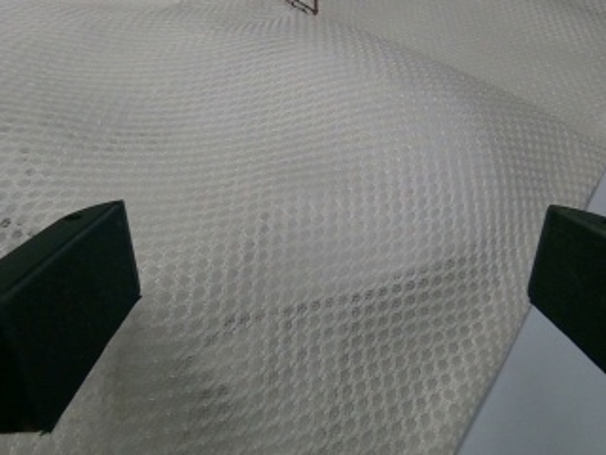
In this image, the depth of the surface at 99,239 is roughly 7.8 centimeters.
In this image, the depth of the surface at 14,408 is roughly 6.1 centimeters.
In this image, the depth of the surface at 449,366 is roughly 12.6 centimeters.
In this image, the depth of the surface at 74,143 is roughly 14.8 centimeters.
